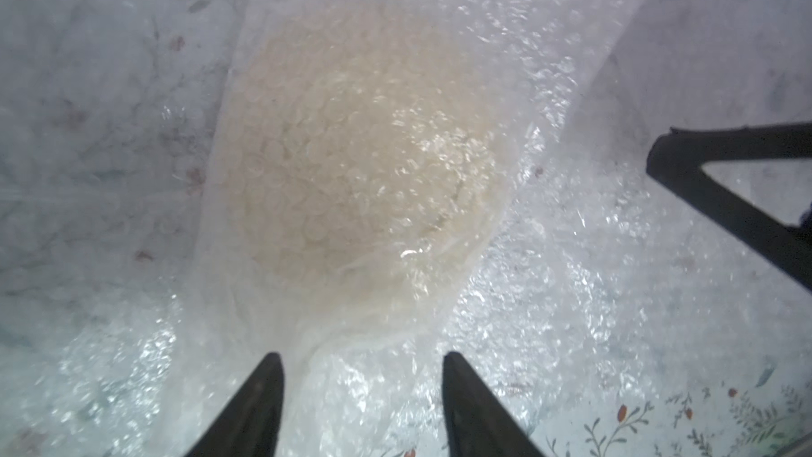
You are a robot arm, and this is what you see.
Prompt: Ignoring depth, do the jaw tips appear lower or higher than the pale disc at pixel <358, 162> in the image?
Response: lower

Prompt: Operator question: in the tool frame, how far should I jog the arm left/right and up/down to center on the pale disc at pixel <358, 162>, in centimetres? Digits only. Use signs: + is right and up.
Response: -0.7, 3.1

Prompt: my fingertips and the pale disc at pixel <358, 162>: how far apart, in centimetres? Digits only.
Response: 9.4

